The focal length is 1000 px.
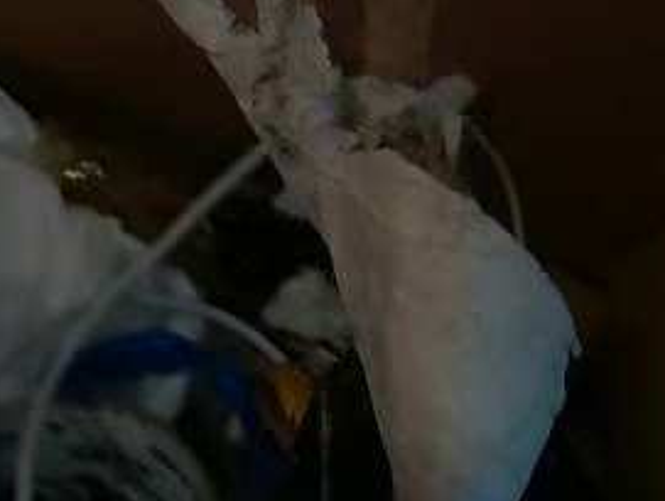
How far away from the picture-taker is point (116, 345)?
10.37 inches

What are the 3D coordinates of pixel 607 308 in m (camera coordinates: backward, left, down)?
(-0.368, -0.101, 0.021)

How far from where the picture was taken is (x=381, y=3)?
0.337ft

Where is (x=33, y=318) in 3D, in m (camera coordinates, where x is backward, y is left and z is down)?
(-0.264, 0.079, 0.018)

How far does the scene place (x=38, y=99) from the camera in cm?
35.3

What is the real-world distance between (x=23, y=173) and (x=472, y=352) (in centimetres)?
24.0

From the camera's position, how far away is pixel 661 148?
1.002ft

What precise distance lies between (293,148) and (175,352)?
0.604 ft

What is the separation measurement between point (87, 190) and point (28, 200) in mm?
20

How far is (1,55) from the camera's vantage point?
33.9cm

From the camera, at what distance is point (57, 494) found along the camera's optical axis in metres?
0.245

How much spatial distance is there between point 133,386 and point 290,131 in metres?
0.183

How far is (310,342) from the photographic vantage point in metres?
0.282

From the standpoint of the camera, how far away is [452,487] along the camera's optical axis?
0.064 m

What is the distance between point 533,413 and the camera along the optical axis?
2.63 inches

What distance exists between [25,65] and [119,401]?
0.459 feet

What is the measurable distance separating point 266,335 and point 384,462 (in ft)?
0.692

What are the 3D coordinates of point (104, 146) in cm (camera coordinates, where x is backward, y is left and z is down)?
(-32.7, 7.5, -3.4)
